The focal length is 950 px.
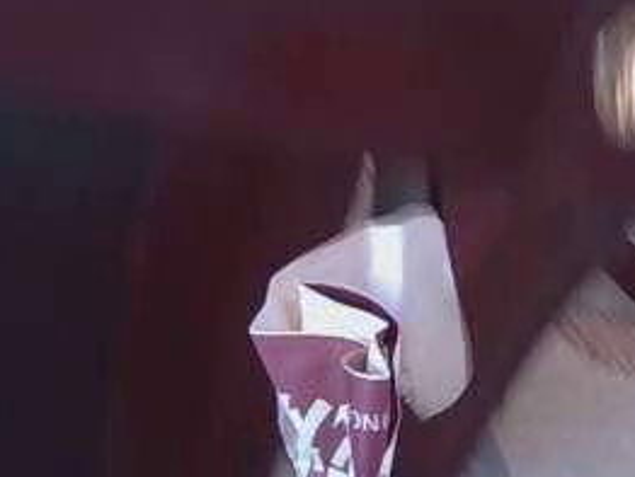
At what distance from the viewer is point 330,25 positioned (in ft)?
1.07

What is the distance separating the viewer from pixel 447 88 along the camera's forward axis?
0.35m

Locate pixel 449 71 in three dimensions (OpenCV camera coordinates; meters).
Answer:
(0.047, -0.060, 0.343)

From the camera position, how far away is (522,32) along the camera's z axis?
34.0 centimetres

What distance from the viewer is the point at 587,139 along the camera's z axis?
14.55 inches

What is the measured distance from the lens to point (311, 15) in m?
0.32

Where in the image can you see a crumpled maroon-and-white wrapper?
(350,388)

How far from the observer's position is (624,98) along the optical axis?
1.185 feet

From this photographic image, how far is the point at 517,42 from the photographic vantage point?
34.1cm

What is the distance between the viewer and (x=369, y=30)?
329 mm
